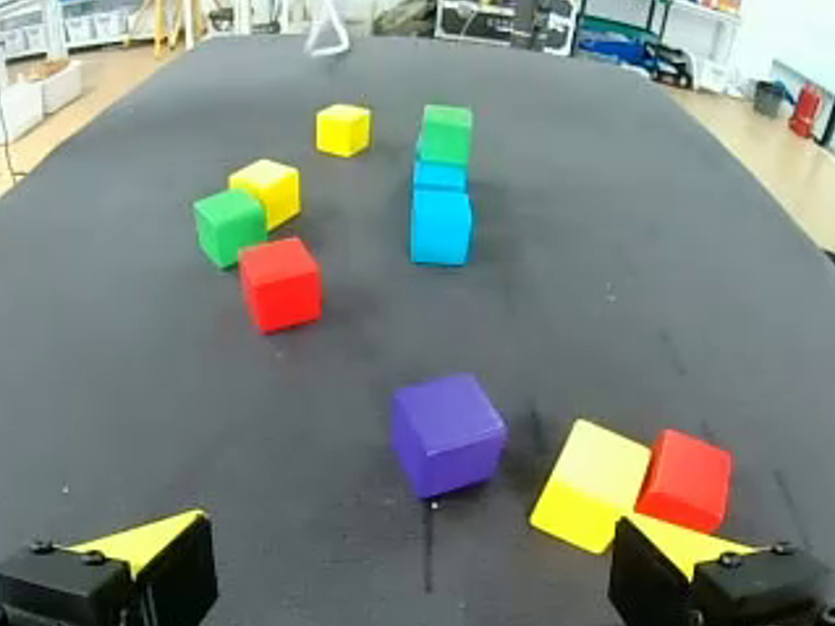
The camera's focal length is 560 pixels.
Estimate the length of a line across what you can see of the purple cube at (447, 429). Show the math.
True size ≈ 4.0 cm
Edge pixels: (432, 381), (465, 488)
Apparent size = √((465 - 432)² + (488 - 381)²) = 112 px
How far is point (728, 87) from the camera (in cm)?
391.1
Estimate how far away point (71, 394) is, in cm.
20.7
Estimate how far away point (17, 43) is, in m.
3.15
